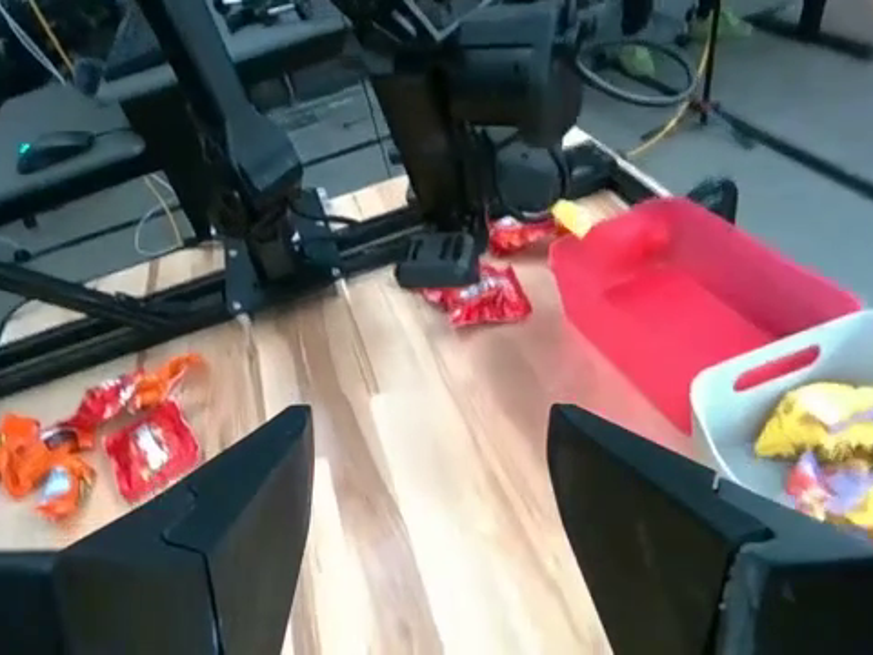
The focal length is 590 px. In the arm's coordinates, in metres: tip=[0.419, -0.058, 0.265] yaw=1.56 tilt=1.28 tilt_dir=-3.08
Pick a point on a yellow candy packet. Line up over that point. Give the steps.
Yellow candy packet: at (832, 419)
Going straight down, the gripper lands: below the image
Gap right in the image ~ 0.201 m
Gap up in the image ~ 0.159 m
Image right, in the arm's axes = (cos(yaw), sin(yaw)) = (cos(1.56), sin(1.56)) = (0.011, 1.000)
Image up, in the arm's axes = (-sin(yaw), cos(yaw)) = (-1.000, 0.011)
Move = gap right * image right + gap up * image up = 0.201 * (0.011, 1.000) + 0.159 * (-1.000, 0.011) = (-0.157, 0.203) m
Target = tip + move = (0.419, -0.058) + (-0.157, 0.203) = (0.262, 0.145) m
Distance to move = sqrt((-0.157)**2 + 0.203**2) = 0.257 m
Already lined up (within 0.02 m)? 0.257 >= 0.02, so no
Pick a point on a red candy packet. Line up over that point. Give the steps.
Red candy packet: at (491, 301)
Going straight down, the gripper lands: below the image
Gap right in the image ~ 0.028 m
Gap up in the image ~ 0.362 m
Image right, in the arm's axes = (cos(yaw), sin(yaw)) = (cos(1.56), sin(1.56)) = (0.011, 1.000)
Image up, in the arm's axes = (-sin(yaw), cos(yaw)) = (-1.000, 0.011)
Move = gap right * image right + gap up * image up = 0.028 * (0.011, 1.000) + 0.362 * (-1.000, 0.011) = (-0.362, 0.032) m
Target = tip + move = (0.419, -0.058) + (-0.362, 0.032) = (0.057, -0.026) m
Distance to move = sqrt((-0.362)**2 + 0.032**2) = 0.363 m
Already lined up (within 0.02 m)? 0.363 >= 0.02, so no
